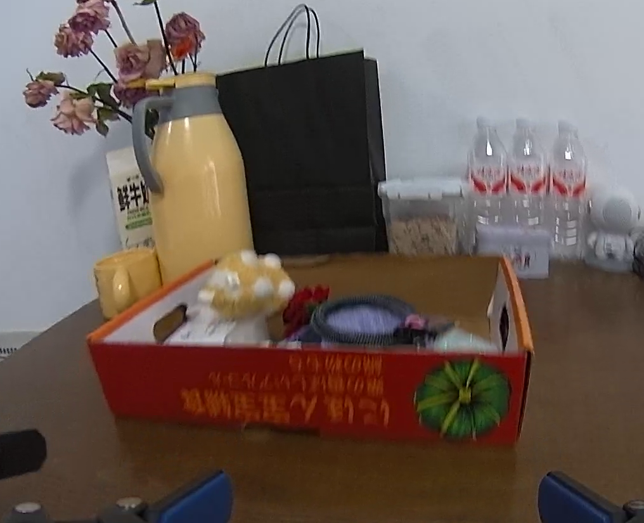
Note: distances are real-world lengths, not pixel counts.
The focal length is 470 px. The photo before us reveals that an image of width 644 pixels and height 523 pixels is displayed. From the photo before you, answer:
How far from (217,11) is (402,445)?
2.662 feet

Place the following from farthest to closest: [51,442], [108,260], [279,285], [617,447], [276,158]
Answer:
[276,158] → [108,260] → [279,285] → [51,442] → [617,447]

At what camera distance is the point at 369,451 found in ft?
0.94

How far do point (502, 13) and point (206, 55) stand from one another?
1.681 ft

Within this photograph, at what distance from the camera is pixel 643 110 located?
61.7cm

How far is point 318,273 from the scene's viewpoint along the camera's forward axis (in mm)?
519

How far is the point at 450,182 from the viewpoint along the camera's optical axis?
0.69 metres

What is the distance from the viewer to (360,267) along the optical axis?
503 millimetres

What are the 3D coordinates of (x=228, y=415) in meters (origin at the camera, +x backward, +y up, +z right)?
(-0.322, -0.107, -0.069)

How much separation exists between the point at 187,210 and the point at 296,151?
0.19m

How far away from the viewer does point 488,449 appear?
0.886ft

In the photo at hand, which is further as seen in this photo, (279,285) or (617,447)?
(279,285)

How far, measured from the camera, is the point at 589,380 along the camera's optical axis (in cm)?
33.8

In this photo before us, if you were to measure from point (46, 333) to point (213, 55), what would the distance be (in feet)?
1.80

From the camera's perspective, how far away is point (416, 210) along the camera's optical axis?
0.65 metres

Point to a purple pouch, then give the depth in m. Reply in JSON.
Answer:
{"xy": [367, 318], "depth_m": 0.393}

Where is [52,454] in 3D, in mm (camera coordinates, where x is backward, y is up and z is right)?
(-316, -141, -226)

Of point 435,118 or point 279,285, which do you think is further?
point 435,118
